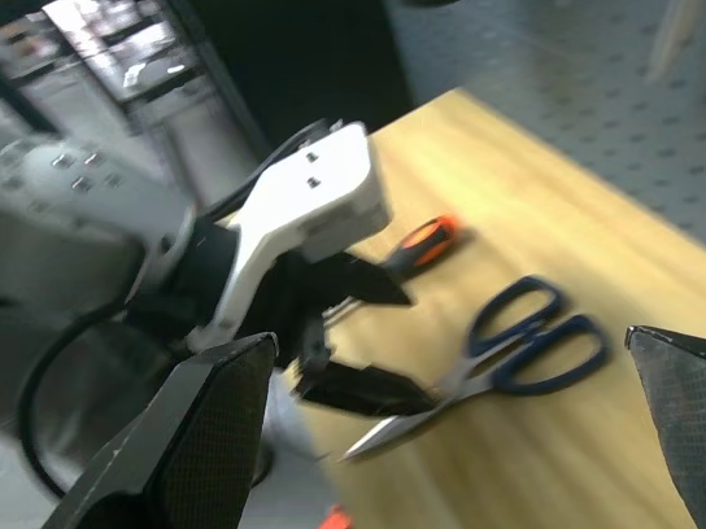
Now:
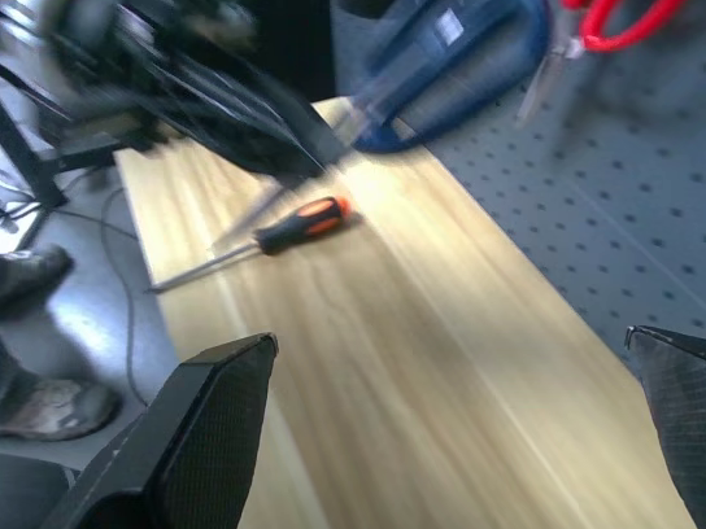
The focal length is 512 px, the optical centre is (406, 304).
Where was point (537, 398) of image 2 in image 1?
out of view
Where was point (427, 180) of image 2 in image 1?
[536, 172]
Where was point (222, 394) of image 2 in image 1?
on the gripper
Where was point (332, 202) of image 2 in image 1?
[437, 224]
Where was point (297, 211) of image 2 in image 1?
[402, 243]
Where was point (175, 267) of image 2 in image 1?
hidden
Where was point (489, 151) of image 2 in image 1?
[611, 119]
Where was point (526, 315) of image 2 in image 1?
[705, 310]
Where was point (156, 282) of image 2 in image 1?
hidden
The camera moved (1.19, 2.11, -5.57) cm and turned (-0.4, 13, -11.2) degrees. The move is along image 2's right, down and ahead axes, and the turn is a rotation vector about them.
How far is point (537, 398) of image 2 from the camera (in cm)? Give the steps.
In image 1: out of view, so can't triangulate
Depth ≈ 35.7 cm
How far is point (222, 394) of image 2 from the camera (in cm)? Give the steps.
In image 1: it moves with the camera, so can't triangulate
Depth ≈ 7.6 cm
